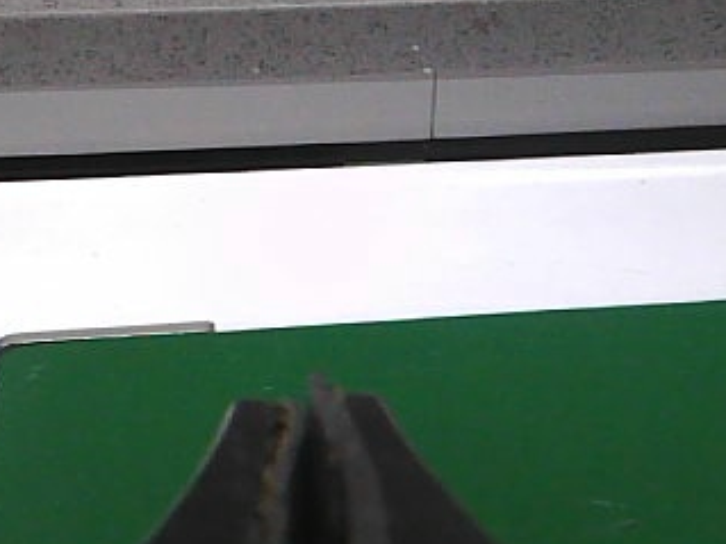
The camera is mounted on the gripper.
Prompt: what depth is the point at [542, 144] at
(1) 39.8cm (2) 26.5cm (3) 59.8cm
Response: (3) 59.8cm

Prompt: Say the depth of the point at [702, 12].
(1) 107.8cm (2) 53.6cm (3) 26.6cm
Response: (2) 53.6cm

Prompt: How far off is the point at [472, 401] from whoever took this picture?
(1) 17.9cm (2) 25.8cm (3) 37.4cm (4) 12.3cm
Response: (3) 37.4cm

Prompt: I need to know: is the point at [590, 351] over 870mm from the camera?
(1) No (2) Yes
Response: (1) No

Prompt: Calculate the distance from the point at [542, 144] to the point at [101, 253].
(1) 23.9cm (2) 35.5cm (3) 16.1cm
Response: (1) 23.9cm

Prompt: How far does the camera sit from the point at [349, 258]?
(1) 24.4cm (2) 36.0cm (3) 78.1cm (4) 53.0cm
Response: (4) 53.0cm

